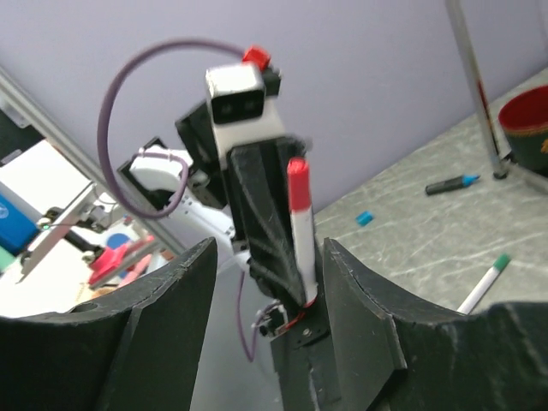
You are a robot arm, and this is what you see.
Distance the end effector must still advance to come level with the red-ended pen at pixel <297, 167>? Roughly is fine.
2 inches
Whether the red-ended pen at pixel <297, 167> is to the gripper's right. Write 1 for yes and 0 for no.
1
